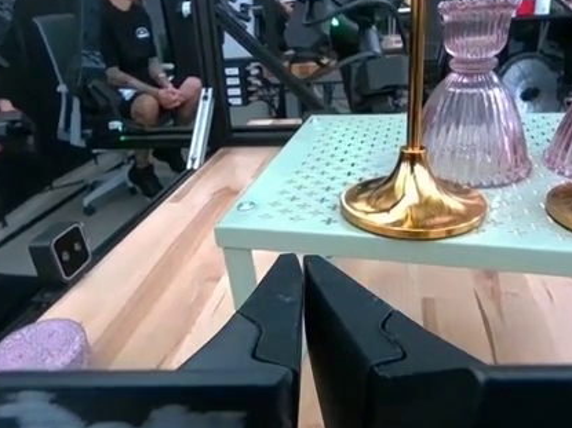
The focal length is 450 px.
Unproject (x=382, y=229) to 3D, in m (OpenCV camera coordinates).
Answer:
(0.041, 0.006, 0.196)

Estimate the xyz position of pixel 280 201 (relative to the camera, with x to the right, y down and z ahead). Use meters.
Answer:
(-0.003, -0.007, 0.239)

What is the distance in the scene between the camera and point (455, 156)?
9.62 inches

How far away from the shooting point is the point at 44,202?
2.840 metres

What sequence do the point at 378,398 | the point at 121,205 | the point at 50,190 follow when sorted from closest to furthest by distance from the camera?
the point at 378,398 < the point at 121,205 < the point at 50,190

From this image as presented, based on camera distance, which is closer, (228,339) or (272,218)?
(228,339)

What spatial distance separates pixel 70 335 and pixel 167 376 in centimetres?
30.0

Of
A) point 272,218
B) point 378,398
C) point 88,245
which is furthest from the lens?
point 88,245

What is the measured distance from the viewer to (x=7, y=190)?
2612mm

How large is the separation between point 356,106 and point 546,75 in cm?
328.1

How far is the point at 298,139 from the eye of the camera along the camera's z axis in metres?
0.336

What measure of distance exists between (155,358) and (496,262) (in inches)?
9.60

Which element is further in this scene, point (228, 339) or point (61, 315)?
point (61, 315)

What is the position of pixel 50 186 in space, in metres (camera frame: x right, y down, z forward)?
(-1.640, -0.191, 3.045)

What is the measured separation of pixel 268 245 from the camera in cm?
21.4

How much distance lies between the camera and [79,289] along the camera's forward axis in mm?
417

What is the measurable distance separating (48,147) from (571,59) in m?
3.917

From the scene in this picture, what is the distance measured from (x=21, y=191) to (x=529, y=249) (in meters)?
3.105

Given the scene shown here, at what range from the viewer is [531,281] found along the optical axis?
38.4 cm

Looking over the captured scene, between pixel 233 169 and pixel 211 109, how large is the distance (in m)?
0.134

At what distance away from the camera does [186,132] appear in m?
0.826

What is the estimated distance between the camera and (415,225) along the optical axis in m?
0.193

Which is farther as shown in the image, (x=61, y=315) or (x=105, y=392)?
(x=61, y=315)
